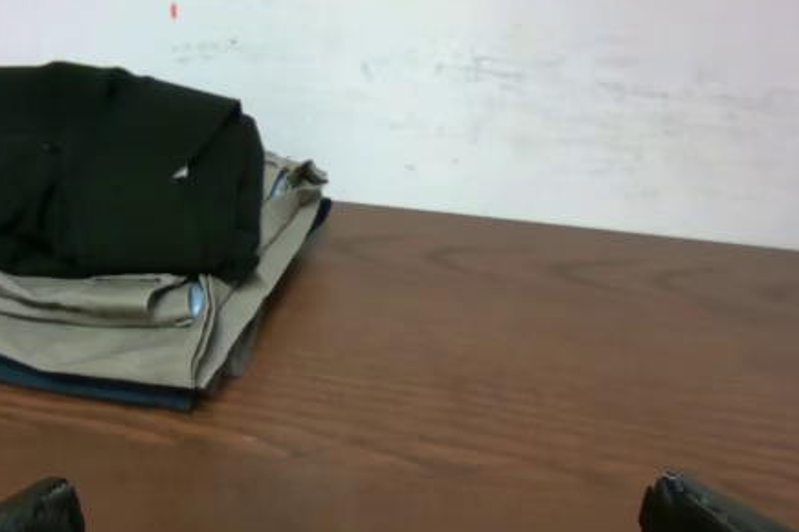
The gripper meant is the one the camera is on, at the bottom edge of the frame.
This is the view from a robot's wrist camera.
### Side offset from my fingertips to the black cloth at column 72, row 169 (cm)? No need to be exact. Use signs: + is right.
-17

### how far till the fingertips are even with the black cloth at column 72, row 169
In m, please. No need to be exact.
0.28

